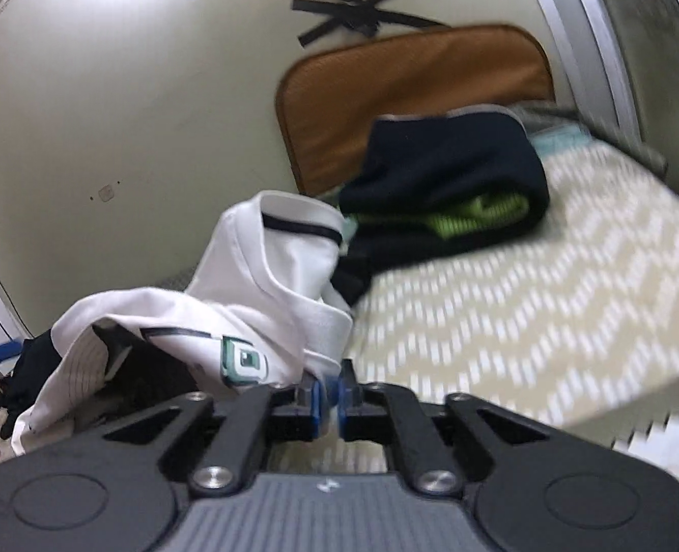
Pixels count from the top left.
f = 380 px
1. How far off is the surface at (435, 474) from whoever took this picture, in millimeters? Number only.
59
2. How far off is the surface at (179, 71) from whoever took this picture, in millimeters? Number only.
425
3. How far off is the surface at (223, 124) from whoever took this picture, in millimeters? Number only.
453
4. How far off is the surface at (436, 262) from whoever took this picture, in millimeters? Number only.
269
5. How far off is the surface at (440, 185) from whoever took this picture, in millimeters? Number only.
265
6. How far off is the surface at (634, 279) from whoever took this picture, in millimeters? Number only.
158
